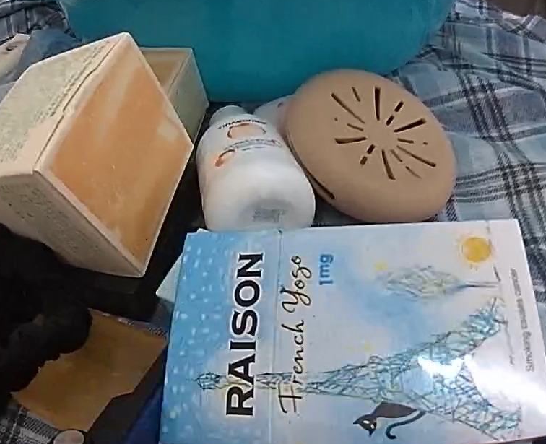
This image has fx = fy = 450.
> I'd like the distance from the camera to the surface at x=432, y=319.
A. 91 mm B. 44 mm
A
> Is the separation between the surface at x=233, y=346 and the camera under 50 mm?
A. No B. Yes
A
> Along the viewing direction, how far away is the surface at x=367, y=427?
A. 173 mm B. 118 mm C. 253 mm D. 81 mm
D
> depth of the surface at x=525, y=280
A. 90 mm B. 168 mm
A
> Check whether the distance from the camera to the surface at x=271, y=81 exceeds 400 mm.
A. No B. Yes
A
